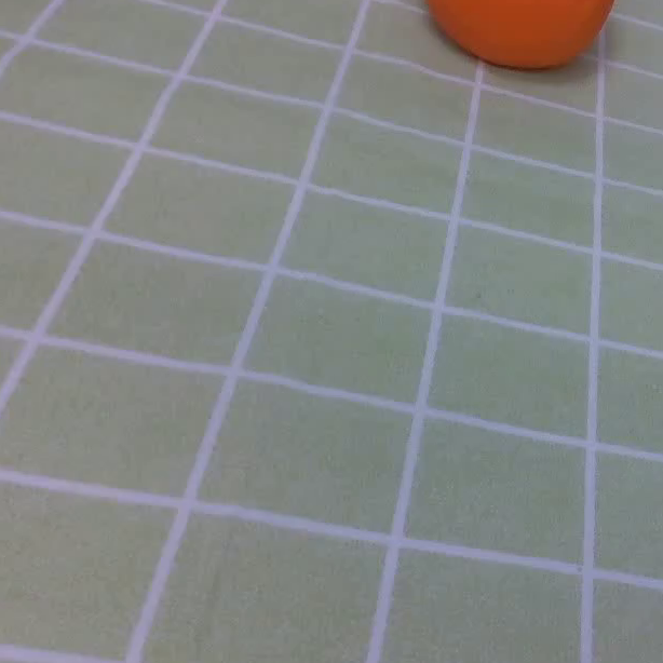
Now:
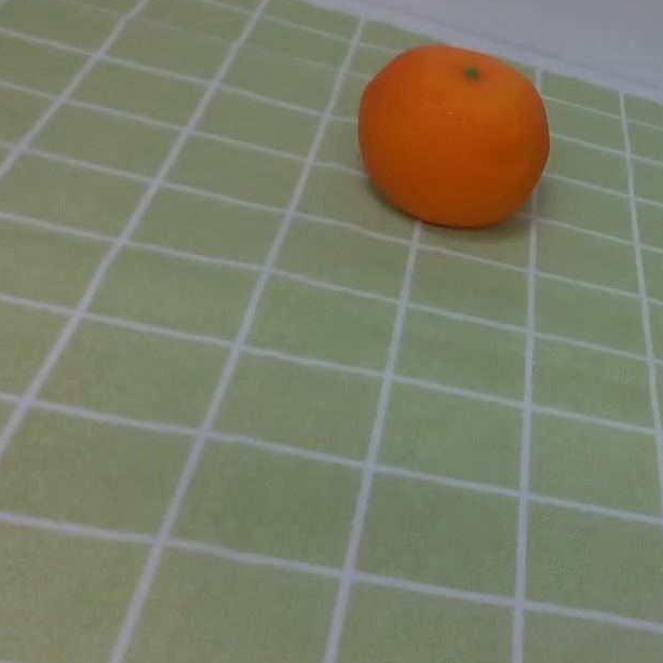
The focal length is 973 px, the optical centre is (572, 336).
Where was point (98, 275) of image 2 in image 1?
[159, 110]
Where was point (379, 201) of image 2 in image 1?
[441, 39]
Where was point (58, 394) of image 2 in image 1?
[125, 227]
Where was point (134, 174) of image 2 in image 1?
[190, 7]
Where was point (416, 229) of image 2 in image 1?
[479, 70]
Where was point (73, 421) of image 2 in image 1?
[142, 254]
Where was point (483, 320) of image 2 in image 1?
[550, 164]
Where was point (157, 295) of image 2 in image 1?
[218, 131]
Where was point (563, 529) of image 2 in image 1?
[634, 374]
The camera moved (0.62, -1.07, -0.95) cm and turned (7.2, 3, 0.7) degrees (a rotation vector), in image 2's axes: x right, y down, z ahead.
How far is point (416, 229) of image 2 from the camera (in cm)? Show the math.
In image 1: (479, 70)
Lens distortion: small
With the camera's turn undone = (479, 70) rotated by (-7.2, -3, -0.7) degrees = (428, 198)
Shift in y = 198 − 229 = -31 px
Pixels from centre = 198 − 336 = -138 px
Depth = (focal length × move down − pixels from centre × move ahead) ÷ shift = (973 × (-1.07) − (-138) × (-0.95)) ÷ (-31) = (-1041.11 − 131.1) ÷ (-31) = -1172.21 ÷ (-31) = 37.8 cm
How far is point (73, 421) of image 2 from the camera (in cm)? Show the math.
In image 1: (142, 254)
Lens distortion: small
With the camera's turn undone = (142, 254) rotated by (-7.2, -3, -0.7) degrees = (80, 382)
Shift in y = 382 − 421 = -39 px
Pixels from centre = 382 − 336 = 46 px
Depth = (focal length × move down − pixels from centre × move ahead) ÷ shift = (973 × (-1.07) − 46 × (-0.95)) ÷ (-39) = (-1041.11 − (-43.7)) ÷ (-39) = -997.41 ÷ (-39) = 25.6 cm
